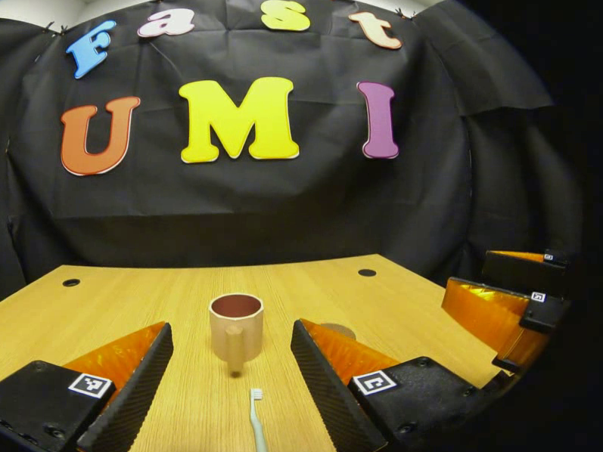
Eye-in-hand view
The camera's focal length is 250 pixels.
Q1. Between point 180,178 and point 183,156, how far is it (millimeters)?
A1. 73

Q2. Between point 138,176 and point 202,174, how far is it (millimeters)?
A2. 186

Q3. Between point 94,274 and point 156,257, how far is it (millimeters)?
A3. 196

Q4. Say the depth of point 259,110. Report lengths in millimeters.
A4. 624

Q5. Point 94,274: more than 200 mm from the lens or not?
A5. Yes

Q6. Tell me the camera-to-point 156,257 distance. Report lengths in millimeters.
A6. 589

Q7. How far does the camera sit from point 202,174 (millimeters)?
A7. 594

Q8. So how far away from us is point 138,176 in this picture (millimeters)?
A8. 537

